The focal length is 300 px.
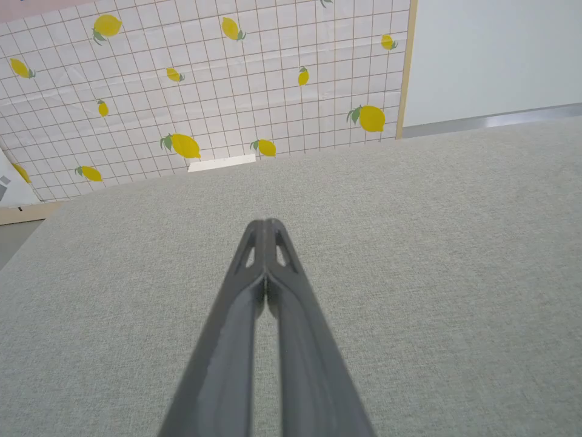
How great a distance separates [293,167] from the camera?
16.26 inches

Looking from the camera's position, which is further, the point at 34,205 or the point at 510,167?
the point at 34,205

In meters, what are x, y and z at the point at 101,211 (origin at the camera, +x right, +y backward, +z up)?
(-0.258, -0.372, 0.009)

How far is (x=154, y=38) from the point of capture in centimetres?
71.6

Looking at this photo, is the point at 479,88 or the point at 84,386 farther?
the point at 479,88

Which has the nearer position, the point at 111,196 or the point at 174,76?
the point at 111,196

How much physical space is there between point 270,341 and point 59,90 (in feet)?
3.140

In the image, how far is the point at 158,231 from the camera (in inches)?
12.52

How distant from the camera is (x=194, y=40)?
737 mm

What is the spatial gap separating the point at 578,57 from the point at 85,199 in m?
1.625

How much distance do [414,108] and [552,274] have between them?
1042 millimetres

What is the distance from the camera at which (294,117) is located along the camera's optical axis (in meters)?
0.911

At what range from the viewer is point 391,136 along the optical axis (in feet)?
3.285

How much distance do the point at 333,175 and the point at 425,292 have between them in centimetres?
18.8

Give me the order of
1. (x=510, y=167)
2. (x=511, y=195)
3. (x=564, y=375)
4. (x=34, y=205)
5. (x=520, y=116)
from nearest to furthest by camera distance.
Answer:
(x=564, y=375), (x=511, y=195), (x=510, y=167), (x=34, y=205), (x=520, y=116)

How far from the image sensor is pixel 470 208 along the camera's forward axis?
0.995 ft

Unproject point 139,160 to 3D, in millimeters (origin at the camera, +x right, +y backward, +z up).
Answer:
(-502, -917, 193)

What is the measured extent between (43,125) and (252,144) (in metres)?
0.653

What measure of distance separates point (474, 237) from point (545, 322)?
81 mm

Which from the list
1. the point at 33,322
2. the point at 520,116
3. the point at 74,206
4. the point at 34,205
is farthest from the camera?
the point at 520,116

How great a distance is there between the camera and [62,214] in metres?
0.392

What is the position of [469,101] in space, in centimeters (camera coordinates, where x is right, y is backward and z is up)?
(66.3, -116.0, 44.0)

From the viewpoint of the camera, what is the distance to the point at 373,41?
0.814 metres
